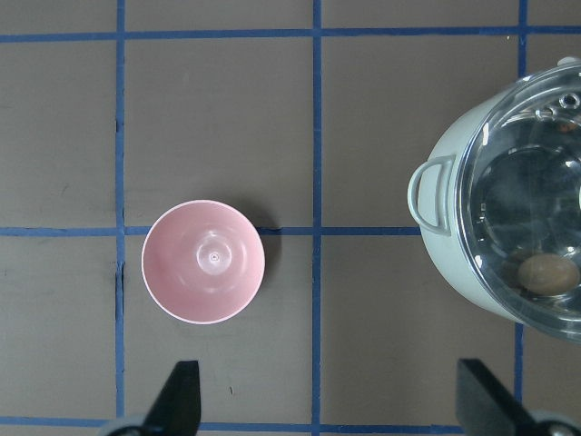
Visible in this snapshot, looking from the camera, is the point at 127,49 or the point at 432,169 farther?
the point at 127,49

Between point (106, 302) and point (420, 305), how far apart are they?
1.251 ft

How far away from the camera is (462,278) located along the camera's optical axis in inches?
16.00

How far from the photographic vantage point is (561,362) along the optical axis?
494 millimetres

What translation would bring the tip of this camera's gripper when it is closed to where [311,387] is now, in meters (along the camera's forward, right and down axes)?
(0.345, 0.009, 0.146)

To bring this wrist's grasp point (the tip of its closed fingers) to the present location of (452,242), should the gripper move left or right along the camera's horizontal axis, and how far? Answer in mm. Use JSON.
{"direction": "right", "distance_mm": 132}

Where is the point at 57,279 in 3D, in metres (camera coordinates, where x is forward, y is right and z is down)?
(0.517, -0.292, 0.077)

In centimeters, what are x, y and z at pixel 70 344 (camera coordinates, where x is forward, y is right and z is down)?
(51.7, -27.7, 15.7)

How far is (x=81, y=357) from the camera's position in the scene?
517 millimetres

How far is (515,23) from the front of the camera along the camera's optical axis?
0.495m

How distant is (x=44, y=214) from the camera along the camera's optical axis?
1.698ft

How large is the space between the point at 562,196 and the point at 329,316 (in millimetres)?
290

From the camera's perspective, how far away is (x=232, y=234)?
1.628 feet

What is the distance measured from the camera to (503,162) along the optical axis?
0.451 meters

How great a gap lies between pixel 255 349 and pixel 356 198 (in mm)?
219

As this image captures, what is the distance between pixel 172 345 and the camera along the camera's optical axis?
51.3 cm

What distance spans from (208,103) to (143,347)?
30.8cm

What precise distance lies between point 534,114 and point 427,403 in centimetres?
34.4

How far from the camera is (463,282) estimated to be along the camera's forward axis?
0.410 metres

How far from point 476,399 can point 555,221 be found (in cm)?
39.7

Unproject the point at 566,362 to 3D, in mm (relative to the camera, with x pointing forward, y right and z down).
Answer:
(494, 322, 172)

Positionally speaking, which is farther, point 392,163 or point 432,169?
point 392,163

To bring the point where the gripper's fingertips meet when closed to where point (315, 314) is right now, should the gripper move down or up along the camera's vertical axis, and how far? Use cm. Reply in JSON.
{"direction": "down", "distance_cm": 5.9}

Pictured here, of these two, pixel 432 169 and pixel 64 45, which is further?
pixel 64 45

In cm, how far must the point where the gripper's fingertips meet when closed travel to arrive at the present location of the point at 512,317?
29.7
